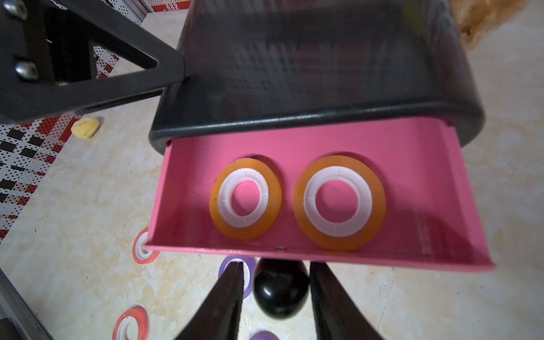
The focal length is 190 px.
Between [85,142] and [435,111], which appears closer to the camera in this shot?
[435,111]

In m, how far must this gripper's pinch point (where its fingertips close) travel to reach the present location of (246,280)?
0.186

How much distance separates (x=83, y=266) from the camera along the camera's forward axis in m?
0.343

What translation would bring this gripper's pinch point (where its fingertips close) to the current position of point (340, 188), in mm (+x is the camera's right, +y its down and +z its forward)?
(37, -39, 14)

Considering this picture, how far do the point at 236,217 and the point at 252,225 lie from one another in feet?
0.038

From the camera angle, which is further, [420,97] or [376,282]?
[376,282]

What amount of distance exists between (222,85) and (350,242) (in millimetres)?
112

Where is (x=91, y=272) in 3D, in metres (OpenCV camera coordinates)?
(-0.320, 0.172, 0.334)

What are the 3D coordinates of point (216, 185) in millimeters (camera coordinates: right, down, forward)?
(-37, 11, 122)

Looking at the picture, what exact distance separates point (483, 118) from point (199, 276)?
1.064 feet

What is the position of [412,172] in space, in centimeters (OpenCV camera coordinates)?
(7.6, 0.3, 10.5)

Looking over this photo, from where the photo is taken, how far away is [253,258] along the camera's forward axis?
0.260 meters

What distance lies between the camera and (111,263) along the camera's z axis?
32.8 centimetres

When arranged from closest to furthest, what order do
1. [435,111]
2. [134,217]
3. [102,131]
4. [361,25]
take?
[435,111] < [361,25] < [134,217] < [102,131]

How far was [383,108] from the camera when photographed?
0.087 m

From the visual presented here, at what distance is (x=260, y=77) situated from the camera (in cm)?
11.3

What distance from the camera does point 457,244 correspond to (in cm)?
8.1

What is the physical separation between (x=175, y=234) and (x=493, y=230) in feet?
1.002

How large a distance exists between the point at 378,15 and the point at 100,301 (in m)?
0.486

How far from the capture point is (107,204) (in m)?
0.379

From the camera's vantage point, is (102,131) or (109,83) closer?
(109,83)

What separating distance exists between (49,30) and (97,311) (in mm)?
389

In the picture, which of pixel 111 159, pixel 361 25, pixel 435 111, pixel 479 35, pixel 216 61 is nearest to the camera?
pixel 435 111

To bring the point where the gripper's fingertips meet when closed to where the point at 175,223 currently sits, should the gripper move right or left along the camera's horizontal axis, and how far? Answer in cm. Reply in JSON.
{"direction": "left", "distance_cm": 6.6}

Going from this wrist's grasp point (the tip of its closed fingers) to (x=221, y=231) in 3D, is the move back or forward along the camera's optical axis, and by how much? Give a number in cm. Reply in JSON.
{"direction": "forward", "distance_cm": 1.9}

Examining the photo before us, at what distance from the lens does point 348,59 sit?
101 millimetres

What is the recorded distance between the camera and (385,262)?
8.0 cm
